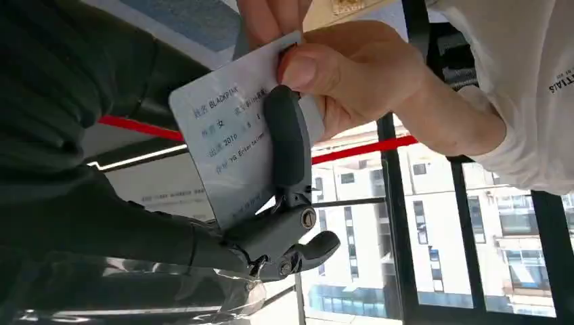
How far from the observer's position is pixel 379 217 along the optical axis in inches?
136.64

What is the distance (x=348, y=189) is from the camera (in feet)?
12.097

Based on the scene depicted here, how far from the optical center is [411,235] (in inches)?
126.59

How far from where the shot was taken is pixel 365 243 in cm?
350.1

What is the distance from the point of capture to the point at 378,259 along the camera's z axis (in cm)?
340.8

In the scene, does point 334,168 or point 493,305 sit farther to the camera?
point 334,168

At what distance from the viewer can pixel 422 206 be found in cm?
321.7

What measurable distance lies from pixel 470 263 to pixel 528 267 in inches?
18.41

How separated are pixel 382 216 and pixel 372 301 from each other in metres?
0.984

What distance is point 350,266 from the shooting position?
353.4 centimetres

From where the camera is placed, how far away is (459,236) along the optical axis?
3008 millimetres

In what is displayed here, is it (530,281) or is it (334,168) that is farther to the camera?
(334,168)

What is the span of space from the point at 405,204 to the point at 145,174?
10.550 feet

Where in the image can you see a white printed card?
(227,146)

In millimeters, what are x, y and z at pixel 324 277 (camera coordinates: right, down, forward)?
(460, 1405, 3648)

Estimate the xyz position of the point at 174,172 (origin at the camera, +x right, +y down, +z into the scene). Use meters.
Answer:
(-1.396, 0.101, 3.600)

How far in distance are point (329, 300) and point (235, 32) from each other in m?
3.169
